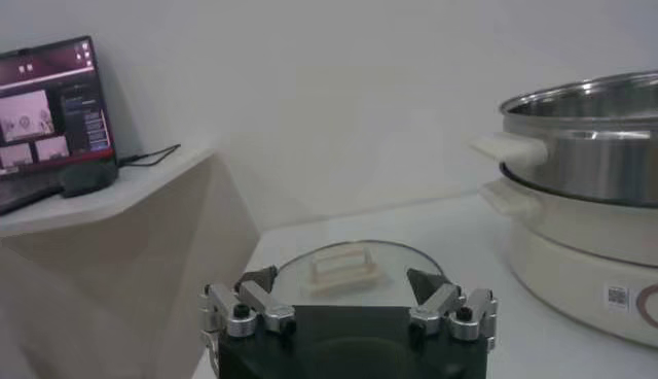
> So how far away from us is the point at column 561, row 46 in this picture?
The range from the camera to the point at column 561, row 46 is 62.0 cm.
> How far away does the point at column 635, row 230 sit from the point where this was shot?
Looking through the camera, the point at column 635, row 230 is about 28.3 cm away.
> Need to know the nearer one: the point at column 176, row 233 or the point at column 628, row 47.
Between the point at column 176, row 233 and the point at column 628, row 47, the one more in the foreground is the point at column 628, row 47.
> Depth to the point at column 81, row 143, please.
The distance from the camera to the point at column 81, row 143 is 67.0 cm.
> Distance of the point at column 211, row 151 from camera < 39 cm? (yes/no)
No.
